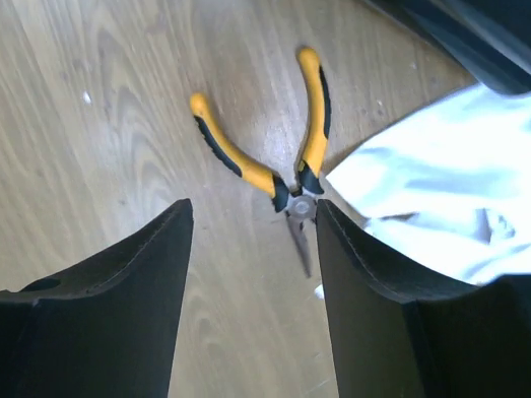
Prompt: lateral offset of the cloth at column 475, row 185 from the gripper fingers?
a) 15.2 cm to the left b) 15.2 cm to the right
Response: b) 15.2 cm to the right

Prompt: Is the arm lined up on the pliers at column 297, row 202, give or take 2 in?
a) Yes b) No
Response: b) No

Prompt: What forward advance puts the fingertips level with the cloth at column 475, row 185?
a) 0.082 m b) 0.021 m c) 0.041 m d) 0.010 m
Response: a) 0.082 m

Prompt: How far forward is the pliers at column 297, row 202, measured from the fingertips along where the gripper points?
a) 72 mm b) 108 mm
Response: a) 72 mm

